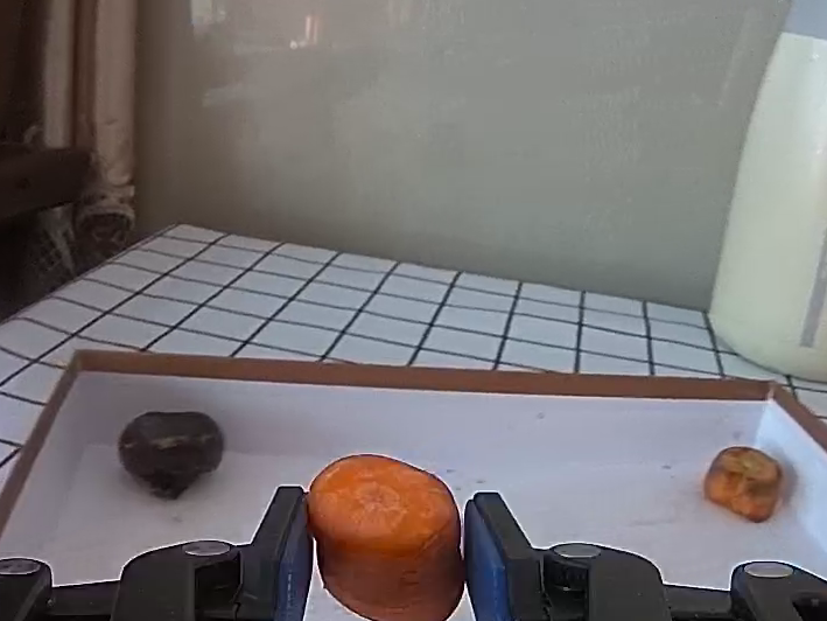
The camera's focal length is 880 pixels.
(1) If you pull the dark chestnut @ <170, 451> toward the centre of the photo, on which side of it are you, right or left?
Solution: Right
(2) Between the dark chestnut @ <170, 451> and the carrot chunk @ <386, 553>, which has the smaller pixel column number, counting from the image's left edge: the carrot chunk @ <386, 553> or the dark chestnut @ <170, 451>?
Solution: The dark chestnut
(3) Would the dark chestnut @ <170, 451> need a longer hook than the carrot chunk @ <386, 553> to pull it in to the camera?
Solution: Yes
